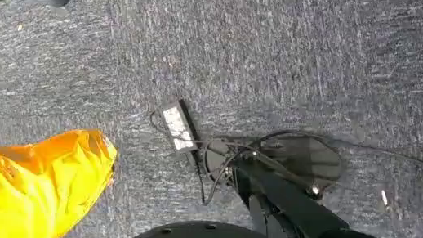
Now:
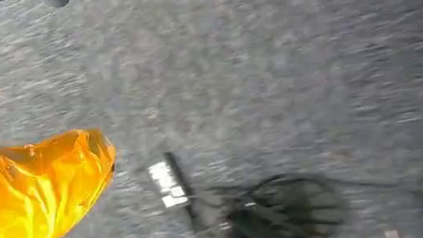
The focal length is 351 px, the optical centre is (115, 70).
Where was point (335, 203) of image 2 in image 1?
[336, 161]
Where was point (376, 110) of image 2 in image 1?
[392, 78]
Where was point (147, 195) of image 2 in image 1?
[157, 137]
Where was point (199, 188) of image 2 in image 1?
[207, 136]
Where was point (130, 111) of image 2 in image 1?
[150, 57]
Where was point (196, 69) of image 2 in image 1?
[219, 22]
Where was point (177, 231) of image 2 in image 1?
[181, 172]
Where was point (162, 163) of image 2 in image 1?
[176, 108]
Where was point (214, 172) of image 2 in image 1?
[224, 123]
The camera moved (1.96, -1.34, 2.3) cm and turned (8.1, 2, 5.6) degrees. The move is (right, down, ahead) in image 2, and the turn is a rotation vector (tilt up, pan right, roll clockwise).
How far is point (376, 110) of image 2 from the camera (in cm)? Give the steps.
Same point in image 1: (392, 78)
Lens distortion: too large to triangulate
Estimated depth ~ 55.5 cm
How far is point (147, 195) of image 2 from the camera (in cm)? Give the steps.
Same point in image 1: (157, 137)
Lens distortion: small
With the camera's turn undone = (157, 137) rotated by (-8.1, -2, -5.6) degrees = (155, 186)
Shift in y = 186 - 195 = -9 px, too small to triangulate
Estimated depth ~ 73.7 cm
